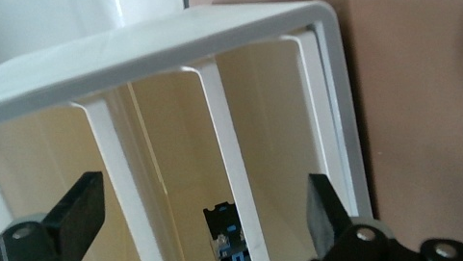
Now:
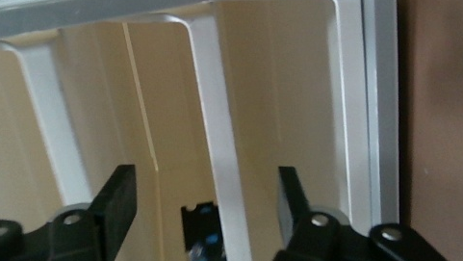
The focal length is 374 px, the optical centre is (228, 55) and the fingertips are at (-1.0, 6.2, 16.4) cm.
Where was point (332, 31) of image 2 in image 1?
[299, 61]
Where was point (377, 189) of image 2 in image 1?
[348, 171]
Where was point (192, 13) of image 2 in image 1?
[200, 63]
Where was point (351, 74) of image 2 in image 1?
[317, 91]
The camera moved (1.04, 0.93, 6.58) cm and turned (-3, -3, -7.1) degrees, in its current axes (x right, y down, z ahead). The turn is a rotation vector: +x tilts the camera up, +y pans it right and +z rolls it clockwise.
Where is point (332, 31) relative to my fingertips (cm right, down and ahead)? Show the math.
Same point in image 1: (299, 61)
Lens distortion: small
With the camera's turn undone = (299, 61) rotated by (3, 3, 7.1) degrees = (319, 51)
Shift in y = 51 − 31 = 20 px
Pixels from centre = 51 − 55 = -4 px
Depth = (focal length × move down − pixels from centre × move ahead) / shift = (374 × 0.93 − (-4) × 6.58) / 20 = (347.82 − (-26.32)) / 20 = 374.14 / 20 = 18.7 cm
Right of the camera = (x − centre x) × depth / focal length = (332 − 228) × 18.7 / 374 = 5.2 cm
Down from the camera = (y − centre y) × depth / focal length = (31 − 55) × 18.7 / 374 = -1.2 cm
From the fingertips = (right, down, depth) − fingertips = (5.2, -1.2, 18.7) − (-1.0, 6.2, 16.4) = (6.2, -7.4, 2.3) cm
If I closed now, would that point be between the fingertips? no
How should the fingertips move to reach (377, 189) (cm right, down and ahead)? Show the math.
Same point in image 1: (348, 171)
Lens distortion: small
With the camera's turn undone = (348, 171) rotated by (3, 3, 7.1) degrees = (354, 167)
Shift in x = 354 − 377 = -23 px
Pixels from centre = 354 − 228 = 126 px
Depth = (focal length × move right − pixels from centre × move ahead) / shift = (374 × 1.04 − 126 × 6.58) / (-23) = (388.96 − 829.08) / (-23) = -440.12 / (-23) = 19.1 cm
Right of the camera = (x − centre x) × depth / focal length = (377 − 228) × 19.1 / 374 = 7.6 cm
Down from the camera = (y − centre y) × depth / focal length = (189 − 55) × 19.1 / 374 = 6.8 cm
From the fingertips = (right, down, depth) − fingertips = (7.6, 6.8, 19.1) − (-1.0, 6.2, 16.4) = (8.6, 0.6, 2.7) cm
If I closed now, would that point be between the fingertips? no
